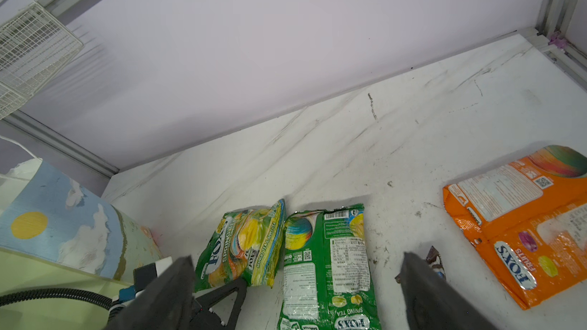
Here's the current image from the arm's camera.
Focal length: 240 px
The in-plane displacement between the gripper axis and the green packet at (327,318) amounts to 4.3 cm to the right and 23.6 cm down.
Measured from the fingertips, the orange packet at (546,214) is 30.7 cm away.
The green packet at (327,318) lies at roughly 29.1 cm from the camera.
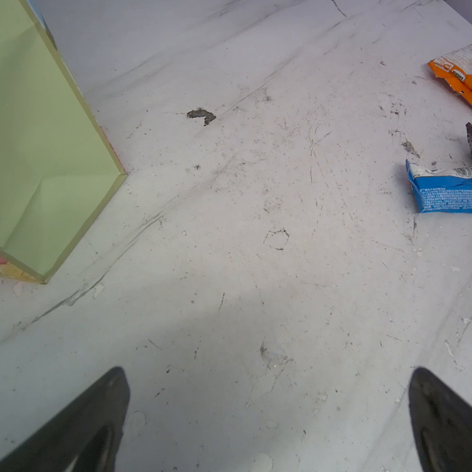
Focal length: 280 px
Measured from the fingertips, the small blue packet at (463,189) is 30.0 cm away.
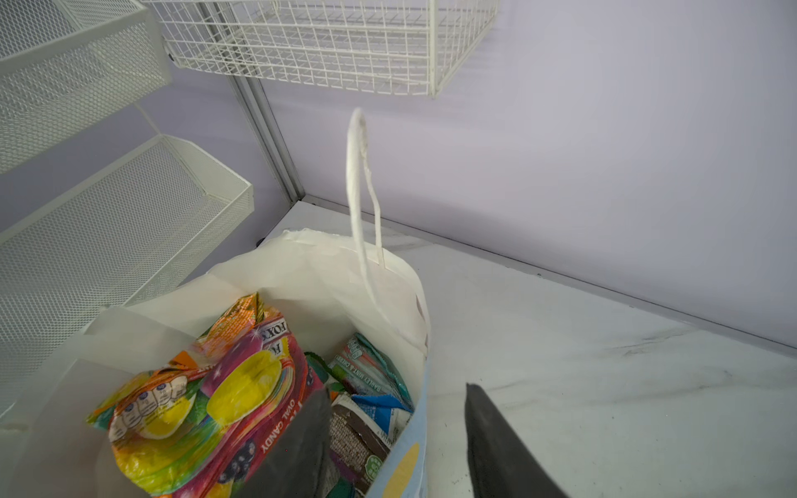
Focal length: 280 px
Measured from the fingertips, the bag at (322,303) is 19.8 cm away.
